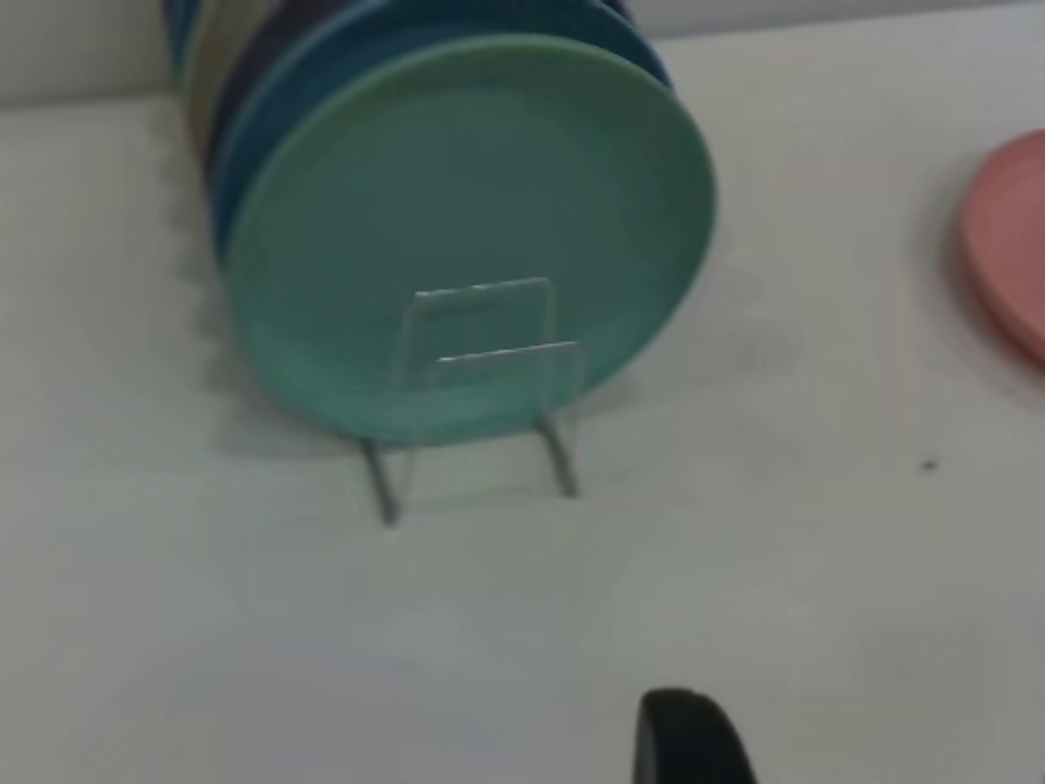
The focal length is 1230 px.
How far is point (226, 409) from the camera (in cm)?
57.1
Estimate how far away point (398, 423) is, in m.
0.548
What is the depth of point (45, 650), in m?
0.497
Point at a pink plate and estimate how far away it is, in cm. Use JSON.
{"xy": [1007, 200], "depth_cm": 66.3}
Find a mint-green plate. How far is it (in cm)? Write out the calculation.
Pixel: (515, 155)
Edge pixels: (255, 369), (681, 107)
Apparent span = sqrt((681 - 255)**2 + (369 - 107)**2) = 500 px
Physical span ~ 19.5 cm
Depth = focal length * physical span / apparent span = 1230 * 19.5 / 500 = 48.0 cm
